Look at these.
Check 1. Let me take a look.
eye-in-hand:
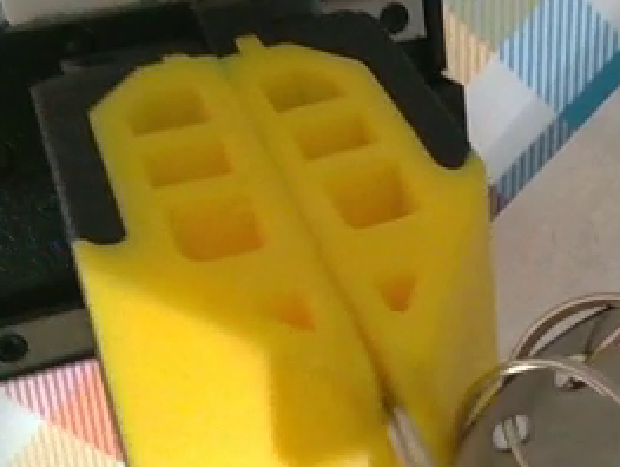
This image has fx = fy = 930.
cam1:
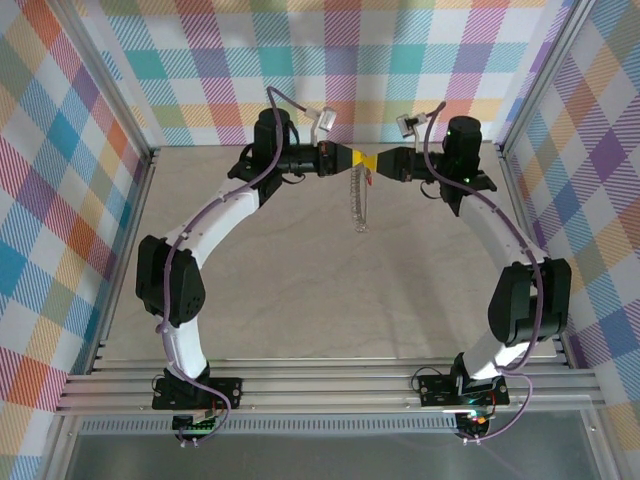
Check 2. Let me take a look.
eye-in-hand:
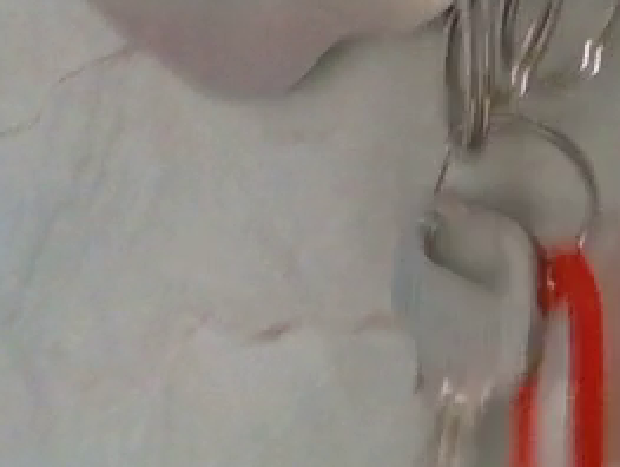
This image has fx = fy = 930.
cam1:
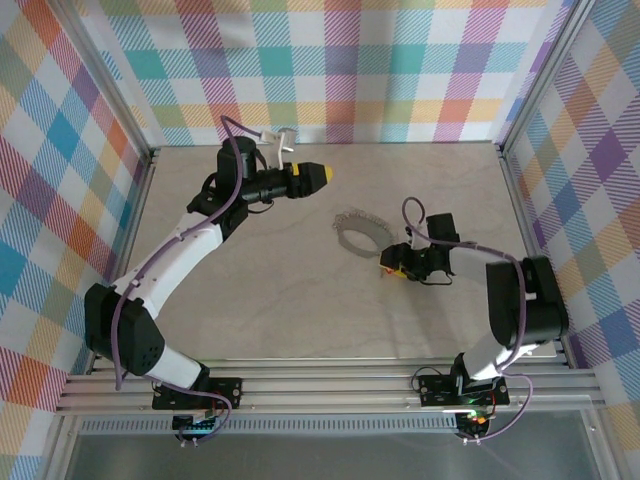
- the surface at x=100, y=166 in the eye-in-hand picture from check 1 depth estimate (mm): 113
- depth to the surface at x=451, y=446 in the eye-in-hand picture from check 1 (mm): 95
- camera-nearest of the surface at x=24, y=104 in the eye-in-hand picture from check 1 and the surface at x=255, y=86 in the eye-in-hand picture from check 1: surface at x=255, y=86 in the eye-in-hand picture from check 1
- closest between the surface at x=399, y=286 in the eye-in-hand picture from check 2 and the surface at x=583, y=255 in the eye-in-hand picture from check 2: surface at x=583, y=255 in the eye-in-hand picture from check 2
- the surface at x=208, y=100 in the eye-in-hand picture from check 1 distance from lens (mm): 122
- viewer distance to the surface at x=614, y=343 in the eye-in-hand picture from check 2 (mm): 103
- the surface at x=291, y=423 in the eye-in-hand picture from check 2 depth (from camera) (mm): 146
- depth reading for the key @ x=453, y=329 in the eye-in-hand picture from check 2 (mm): 119
